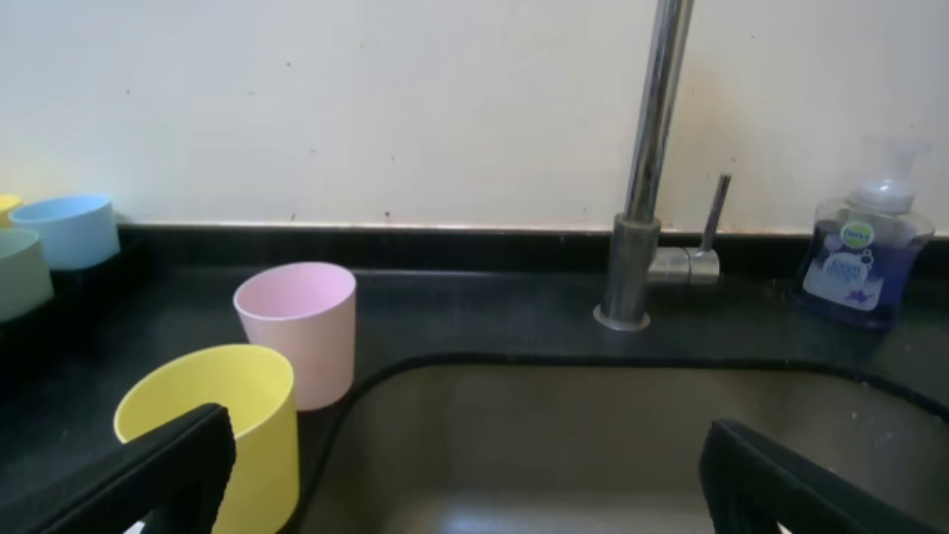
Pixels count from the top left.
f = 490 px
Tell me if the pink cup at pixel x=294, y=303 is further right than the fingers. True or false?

False.

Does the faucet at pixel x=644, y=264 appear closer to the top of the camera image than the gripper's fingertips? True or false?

True.

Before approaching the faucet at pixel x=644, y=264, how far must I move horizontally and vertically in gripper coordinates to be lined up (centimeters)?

right by 13.9, down by 11.5

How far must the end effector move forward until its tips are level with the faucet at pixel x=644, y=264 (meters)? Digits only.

0.291

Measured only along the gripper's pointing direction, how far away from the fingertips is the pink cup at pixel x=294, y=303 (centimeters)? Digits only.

22.4

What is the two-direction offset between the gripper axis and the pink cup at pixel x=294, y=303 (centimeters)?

left by 13.4, down by 11.4

